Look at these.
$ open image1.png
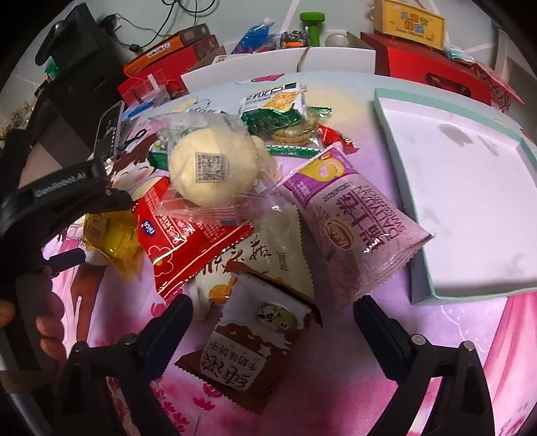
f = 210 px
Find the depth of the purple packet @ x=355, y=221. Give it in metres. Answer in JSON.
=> {"estimate_m": 0.095}
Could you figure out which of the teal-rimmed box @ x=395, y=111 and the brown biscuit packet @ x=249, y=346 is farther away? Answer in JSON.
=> {"estimate": "teal-rimmed box"}
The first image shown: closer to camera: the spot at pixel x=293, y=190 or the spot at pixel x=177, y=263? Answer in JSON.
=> {"estimate": "spot at pixel x=177, y=263"}
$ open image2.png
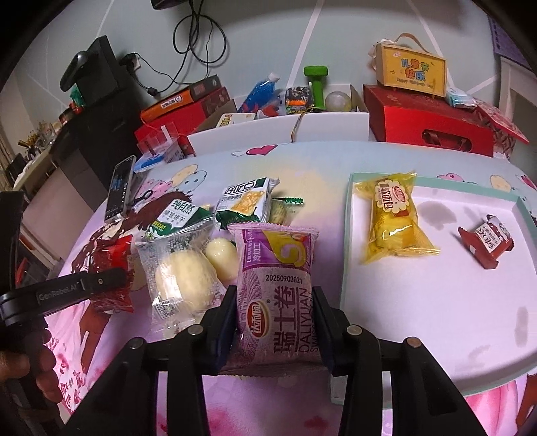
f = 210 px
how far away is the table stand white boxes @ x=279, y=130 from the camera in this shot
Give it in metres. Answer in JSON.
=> {"estimate_m": 0.371}
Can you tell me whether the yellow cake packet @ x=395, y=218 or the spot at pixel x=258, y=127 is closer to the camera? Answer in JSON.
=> {"estimate": "yellow cake packet @ x=395, y=218"}
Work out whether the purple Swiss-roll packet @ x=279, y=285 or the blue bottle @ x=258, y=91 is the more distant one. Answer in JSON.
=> {"estimate": "blue bottle"}
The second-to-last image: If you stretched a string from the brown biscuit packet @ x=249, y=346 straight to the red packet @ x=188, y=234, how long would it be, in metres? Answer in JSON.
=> {"estimate_m": 0.067}
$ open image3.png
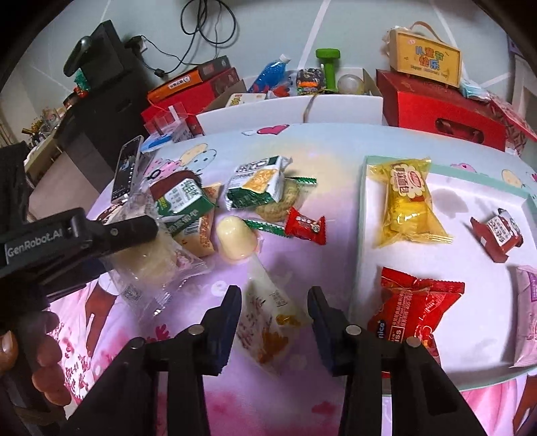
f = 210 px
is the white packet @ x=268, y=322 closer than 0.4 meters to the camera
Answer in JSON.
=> {"estimate": true}
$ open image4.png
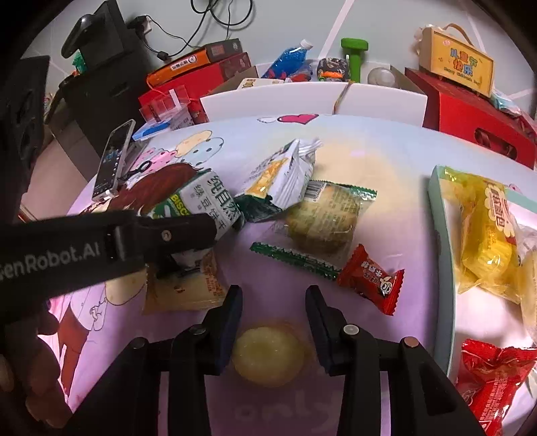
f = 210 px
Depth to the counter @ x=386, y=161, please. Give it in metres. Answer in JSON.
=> {"estimate_m": 0.175}
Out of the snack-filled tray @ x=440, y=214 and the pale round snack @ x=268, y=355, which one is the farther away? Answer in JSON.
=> {"estimate": "snack-filled tray"}
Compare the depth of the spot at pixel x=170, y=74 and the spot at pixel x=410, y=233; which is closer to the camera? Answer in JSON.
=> {"estimate": "spot at pixel x=410, y=233"}
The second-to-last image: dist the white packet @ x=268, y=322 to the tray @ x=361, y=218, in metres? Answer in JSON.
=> {"estimate_m": 0.121}
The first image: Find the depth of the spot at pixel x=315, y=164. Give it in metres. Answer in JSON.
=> {"estimate_m": 0.125}
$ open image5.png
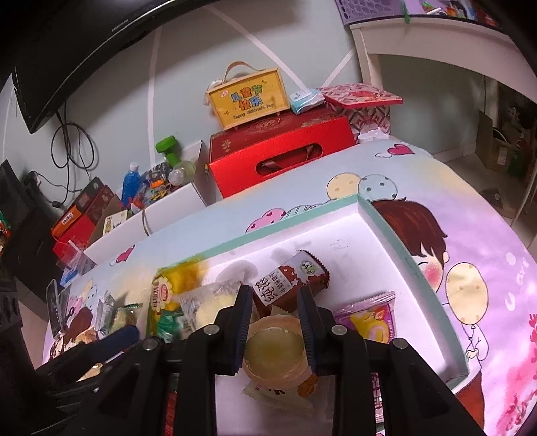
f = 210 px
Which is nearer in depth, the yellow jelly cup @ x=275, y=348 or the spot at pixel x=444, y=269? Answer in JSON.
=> {"estimate": "yellow jelly cup @ x=275, y=348"}
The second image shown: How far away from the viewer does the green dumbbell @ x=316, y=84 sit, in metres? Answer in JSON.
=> {"estimate_m": 0.476}
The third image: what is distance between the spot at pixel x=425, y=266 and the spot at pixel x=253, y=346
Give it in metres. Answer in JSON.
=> {"estimate_m": 0.160}
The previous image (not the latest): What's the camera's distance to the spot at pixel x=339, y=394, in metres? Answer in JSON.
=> {"estimate_m": 0.084}
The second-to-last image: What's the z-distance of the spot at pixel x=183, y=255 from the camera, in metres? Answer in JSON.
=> {"estimate_m": 0.113}
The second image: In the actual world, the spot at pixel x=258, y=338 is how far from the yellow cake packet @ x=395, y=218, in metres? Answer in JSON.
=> {"estimate_m": 0.141}
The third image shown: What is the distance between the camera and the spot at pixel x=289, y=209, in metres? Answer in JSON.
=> {"estimate_m": 0.202}
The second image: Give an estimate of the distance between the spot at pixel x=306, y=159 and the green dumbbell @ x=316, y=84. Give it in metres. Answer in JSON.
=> {"estimate_m": 0.376}
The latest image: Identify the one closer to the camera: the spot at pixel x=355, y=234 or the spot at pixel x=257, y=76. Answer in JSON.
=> {"estimate": "spot at pixel x=355, y=234"}
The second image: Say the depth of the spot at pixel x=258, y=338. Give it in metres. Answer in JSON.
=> {"estimate_m": 0.084}
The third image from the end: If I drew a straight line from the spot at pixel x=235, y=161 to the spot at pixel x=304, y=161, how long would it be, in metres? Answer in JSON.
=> {"estimate_m": 0.106}
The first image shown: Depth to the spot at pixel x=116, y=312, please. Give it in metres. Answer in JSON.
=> {"estimate_m": 0.141}
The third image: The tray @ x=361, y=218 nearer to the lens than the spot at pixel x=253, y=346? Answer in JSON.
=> {"estimate": false}
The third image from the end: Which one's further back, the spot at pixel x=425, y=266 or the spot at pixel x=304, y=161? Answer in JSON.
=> {"estimate": "spot at pixel x=304, y=161"}
